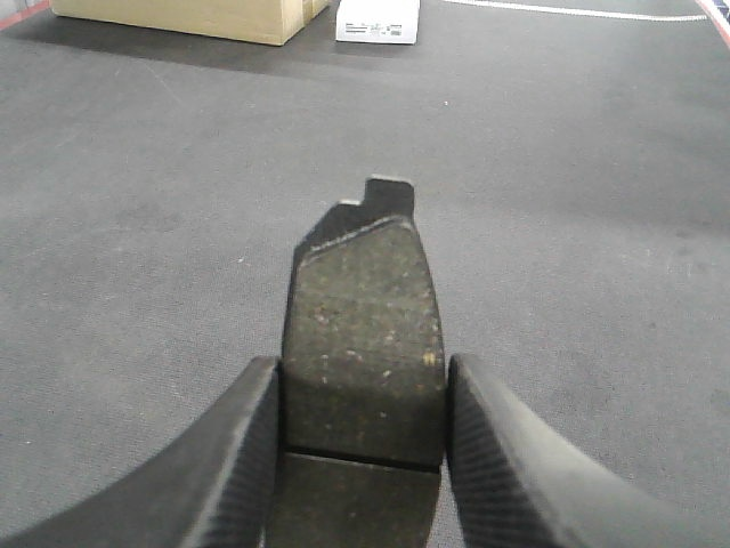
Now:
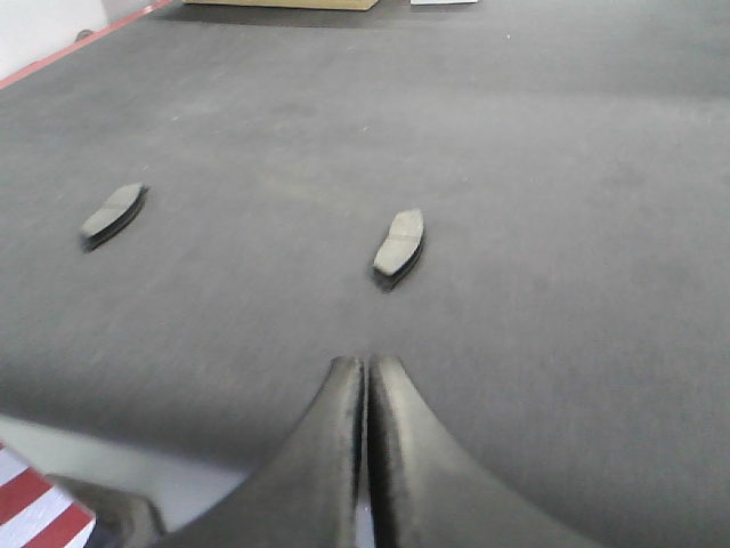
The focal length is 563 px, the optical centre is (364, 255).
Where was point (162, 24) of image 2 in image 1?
[21, 46]
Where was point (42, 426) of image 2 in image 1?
out of view
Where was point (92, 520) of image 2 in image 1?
out of view
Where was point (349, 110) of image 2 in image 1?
[226, 221]
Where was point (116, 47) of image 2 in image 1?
out of view
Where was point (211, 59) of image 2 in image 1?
[64, 113]
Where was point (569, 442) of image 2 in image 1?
out of view
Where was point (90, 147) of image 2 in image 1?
out of view
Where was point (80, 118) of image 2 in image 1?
out of view
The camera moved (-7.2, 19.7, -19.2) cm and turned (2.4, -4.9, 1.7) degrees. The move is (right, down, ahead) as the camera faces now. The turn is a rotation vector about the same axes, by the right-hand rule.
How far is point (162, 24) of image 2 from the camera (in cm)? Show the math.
Match in image 1: (21, 46)
Lens distortion: small
With the camera's turn undone = (21, 46) rotated by (-2.4, 4.9, -1.7) degrees = (83, 90)
Disparity in x = 83 - 162 = -79 px
Pixels from centre = 83 - 364 = -281 px
Depth = (focal length × move right - pixels from centre × move ahead) / disparity = (563 × (-7.2) - (-281) × (-19.2)) / (-79) = (-4053.6 - 5395.2) / (-79) = -9448.8 / (-79) = 119.6 cm
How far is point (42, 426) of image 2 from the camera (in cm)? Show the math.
Match in image 1: out of view, so can't triangulate
Estimated depth ≈ 45.3 cm
